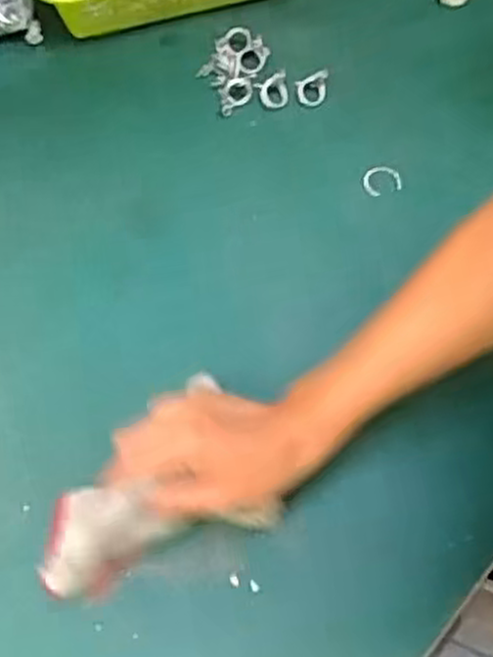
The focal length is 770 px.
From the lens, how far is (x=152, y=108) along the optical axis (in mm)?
680

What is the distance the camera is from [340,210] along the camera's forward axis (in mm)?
626

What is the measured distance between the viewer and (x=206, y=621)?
19.03 inches

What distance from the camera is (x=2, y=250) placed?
0.607 meters

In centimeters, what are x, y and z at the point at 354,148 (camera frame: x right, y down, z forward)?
(9.1, -15.3, 65.1)

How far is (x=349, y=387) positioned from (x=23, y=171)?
1.177 feet

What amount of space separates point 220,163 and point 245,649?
37.4cm

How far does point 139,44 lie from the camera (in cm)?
70.9

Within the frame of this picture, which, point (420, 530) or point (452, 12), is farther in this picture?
point (452, 12)

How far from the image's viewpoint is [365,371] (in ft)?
1.495

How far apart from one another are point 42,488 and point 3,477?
0.028 metres

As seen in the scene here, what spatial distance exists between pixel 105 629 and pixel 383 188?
391mm

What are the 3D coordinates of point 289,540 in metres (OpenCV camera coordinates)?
(0.028, 0.138, 0.514)

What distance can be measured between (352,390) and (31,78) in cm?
44.8

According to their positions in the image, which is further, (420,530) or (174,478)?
(420,530)

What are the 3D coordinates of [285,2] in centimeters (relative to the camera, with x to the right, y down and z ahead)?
(3.8, -31.7, 74.1)

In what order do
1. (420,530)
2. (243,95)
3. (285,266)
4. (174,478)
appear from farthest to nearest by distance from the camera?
(243,95), (285,266), (420,530), (174,478)

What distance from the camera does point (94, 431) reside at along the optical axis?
0.548 m

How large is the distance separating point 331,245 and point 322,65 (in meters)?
0.187

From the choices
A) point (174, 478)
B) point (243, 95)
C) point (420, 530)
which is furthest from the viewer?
point (243, 95)

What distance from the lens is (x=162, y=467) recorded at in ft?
1.487

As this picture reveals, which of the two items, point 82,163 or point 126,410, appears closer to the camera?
point 126,410

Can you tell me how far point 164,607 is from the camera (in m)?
0.485
